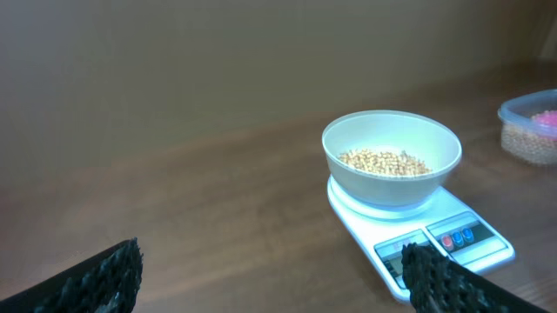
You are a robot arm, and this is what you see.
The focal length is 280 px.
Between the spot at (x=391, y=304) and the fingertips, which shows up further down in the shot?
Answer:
the spot at (x=391, y=304)
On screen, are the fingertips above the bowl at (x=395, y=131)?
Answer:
no
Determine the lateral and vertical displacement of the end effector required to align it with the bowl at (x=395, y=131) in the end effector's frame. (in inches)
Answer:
7.0 in to the right and 3.2 in down
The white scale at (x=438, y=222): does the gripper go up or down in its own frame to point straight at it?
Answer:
down
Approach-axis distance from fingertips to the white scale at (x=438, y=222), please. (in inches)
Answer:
8.0 in
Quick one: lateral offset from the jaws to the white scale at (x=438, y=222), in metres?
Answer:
0.195 m to the right
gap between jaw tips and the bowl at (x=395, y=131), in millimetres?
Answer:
384 mm
